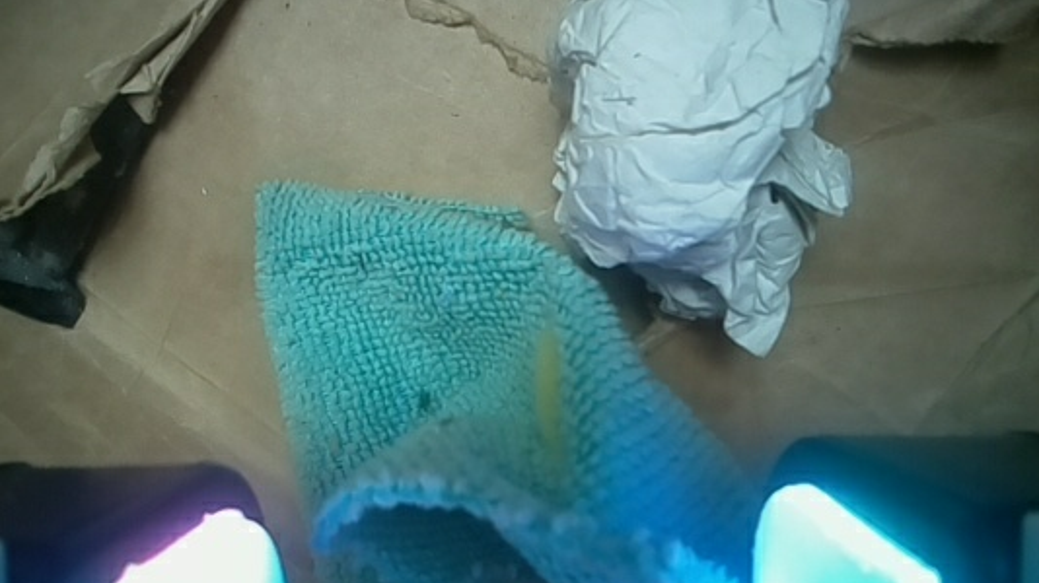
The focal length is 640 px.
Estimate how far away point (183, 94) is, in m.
0.131
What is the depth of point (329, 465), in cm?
12.0
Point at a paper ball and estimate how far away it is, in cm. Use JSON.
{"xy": [707, 76], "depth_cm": 7.0}
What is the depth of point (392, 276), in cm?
11.9
